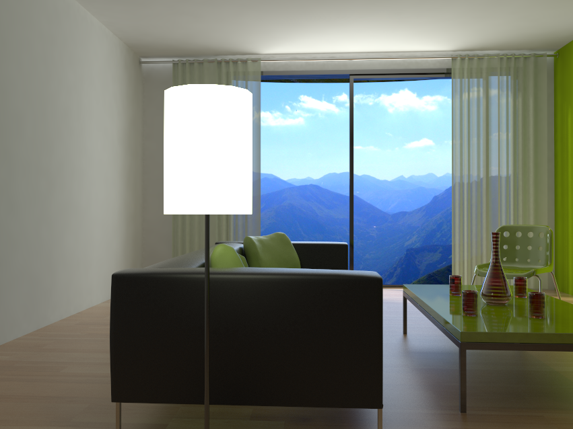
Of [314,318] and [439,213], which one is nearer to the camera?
[314,318]

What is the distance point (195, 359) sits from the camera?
7.18 feet

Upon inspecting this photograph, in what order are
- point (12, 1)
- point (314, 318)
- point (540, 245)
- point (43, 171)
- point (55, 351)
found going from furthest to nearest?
1. point (540, 245)
2. point (43, 171)
3. point (12, 1)
4. point (55, 351)
5. point (314, 318)

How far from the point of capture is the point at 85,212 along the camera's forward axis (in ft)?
17.0

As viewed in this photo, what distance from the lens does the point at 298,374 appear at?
7.14ft

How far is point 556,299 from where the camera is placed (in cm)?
353

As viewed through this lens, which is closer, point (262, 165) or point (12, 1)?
point (12, 1)

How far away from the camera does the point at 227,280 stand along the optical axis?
219 centimetres

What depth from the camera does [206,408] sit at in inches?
76.2

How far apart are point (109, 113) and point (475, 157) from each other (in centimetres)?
391

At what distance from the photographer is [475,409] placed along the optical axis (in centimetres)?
261

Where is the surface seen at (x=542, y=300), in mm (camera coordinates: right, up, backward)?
(1224, -410, -2893)

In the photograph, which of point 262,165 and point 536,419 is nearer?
point 536,419

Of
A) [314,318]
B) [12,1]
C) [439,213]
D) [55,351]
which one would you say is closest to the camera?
[314,318]

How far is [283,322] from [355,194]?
10.9 metres

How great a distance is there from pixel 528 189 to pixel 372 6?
2.85 m

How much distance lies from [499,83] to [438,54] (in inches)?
29.3

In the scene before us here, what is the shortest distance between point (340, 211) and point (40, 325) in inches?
361

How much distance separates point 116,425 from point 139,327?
385 millimetres

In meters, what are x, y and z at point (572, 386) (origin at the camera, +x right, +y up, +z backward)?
(1.40, -0.84, -2.98)

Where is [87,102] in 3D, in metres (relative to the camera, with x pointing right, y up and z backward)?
(-1.76, 0.99, -5.23)

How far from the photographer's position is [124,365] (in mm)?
2207

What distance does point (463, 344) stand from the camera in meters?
2.57
